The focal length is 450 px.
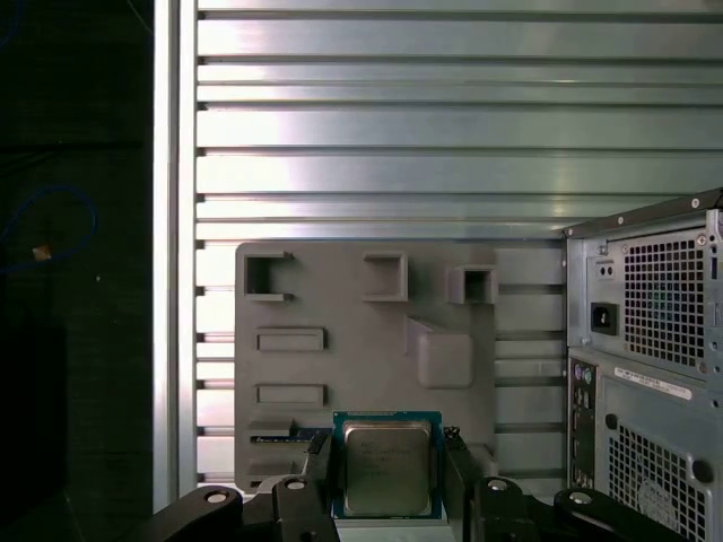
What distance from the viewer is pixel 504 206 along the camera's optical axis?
385 millimetres

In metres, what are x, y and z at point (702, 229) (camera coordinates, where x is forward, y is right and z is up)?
(0.246, 0.190, 0.026)

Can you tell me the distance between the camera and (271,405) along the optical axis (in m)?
0.363

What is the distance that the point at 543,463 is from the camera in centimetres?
38.2

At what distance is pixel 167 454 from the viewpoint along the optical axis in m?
0.377

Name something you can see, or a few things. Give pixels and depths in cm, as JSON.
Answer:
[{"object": "cpu", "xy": [389, 465], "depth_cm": 15.0}, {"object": "grey plastic fixture", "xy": [373, 329], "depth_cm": 37.5}]

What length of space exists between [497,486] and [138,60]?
4.692 ft

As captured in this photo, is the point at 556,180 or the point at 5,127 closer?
the point at 556,180

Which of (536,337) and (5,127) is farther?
(5,127)

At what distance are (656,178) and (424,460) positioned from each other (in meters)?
0.367

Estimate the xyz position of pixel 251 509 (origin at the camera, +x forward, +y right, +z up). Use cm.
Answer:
(10.7, -2.7, -5.6)

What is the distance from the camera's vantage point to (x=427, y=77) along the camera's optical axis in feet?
1.266

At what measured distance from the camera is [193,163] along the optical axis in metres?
0.381

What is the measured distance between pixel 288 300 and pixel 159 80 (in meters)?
0.221

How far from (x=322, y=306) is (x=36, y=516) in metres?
1.328

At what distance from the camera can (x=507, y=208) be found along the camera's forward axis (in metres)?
0.385

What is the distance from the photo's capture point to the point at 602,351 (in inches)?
13.46
